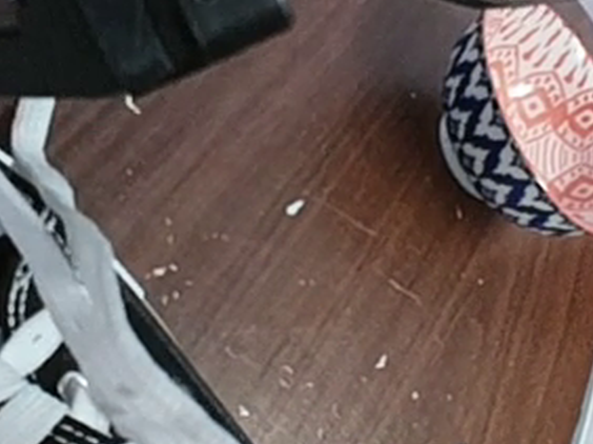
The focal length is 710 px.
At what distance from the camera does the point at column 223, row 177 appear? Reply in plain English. 237 millimeters or so.
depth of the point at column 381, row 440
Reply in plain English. I'd estimate 242 millimeters.
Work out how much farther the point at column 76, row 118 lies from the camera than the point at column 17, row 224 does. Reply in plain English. About 69 millimeters.
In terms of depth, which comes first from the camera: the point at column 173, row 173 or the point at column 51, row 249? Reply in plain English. I'd say the point at column 51, row 249.
